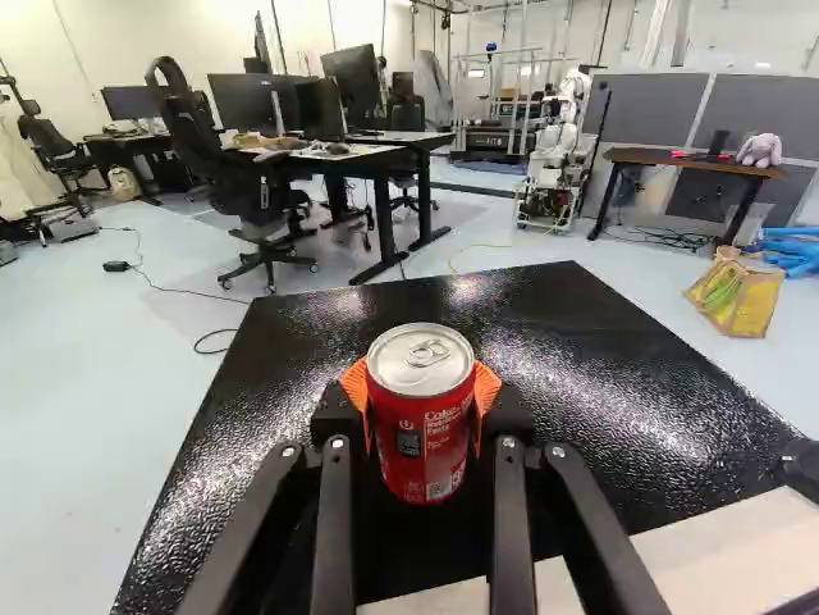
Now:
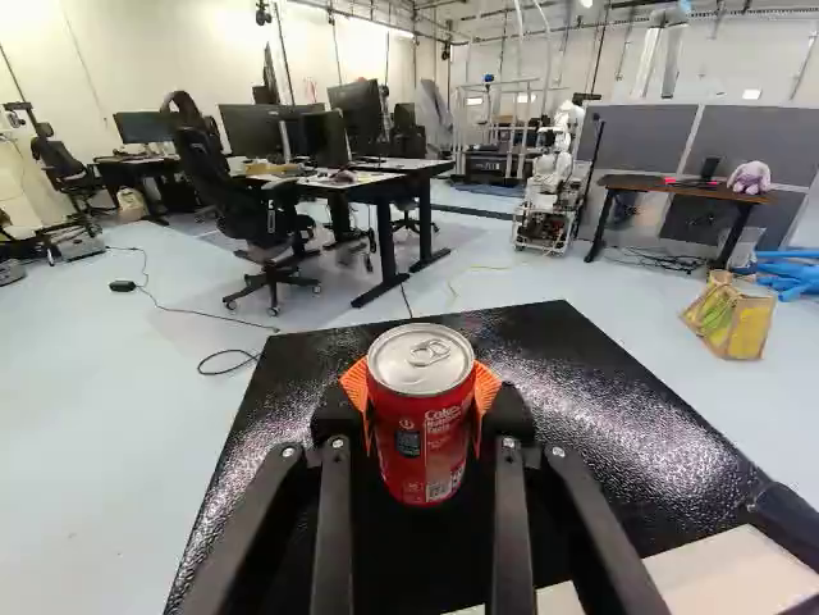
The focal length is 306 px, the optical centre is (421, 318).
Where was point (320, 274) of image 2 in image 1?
[317, 253]
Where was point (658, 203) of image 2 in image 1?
[665, 177]
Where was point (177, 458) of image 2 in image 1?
[174, 435]
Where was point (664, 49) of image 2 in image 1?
[675, 16]
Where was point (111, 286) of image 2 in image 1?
[105, 266]
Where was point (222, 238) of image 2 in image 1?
[216, 218]
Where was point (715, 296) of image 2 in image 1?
[721, 273]
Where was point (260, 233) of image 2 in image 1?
[253, 210]
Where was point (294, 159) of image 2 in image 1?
[288, 133]
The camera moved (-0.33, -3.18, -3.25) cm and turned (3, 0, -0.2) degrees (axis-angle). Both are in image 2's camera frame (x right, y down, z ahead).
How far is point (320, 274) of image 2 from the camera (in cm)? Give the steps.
Match in image 1: (317, 253)
Lens distortion: small
Without the rotation = (317, 253) rotated by (-3, 0, 0.2) degrees = (318, 269)
Parallax in y = 269 - 274 = -5 px, too small to triangulate
Estimated depth ~ 255.5 cm
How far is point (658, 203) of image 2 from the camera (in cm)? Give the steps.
Match in image 1: (665, 177)
Lens distortion: small
Without the rotation = (665, 177) rotated by (-3, 0, 0.2) degrees = (660, 197)
Parallax in y = 197 - 203 = -6 px, too small to triangulate
Estimated depth ~ 271.5 cm
